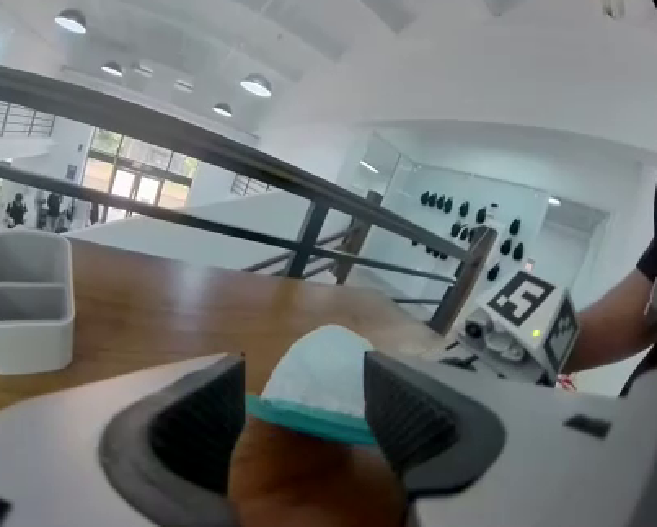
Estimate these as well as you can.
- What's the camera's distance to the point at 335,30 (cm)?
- It's about 299.1 centimeters away.
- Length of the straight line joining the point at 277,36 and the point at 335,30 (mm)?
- Roughly 1100 millimeters in a straight line.
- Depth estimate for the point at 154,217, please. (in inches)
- 20.7 inches.
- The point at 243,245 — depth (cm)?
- Approximately 225.8 centimeters.
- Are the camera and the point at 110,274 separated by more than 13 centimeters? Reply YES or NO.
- YES
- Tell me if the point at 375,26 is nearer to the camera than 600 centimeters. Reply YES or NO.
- YES
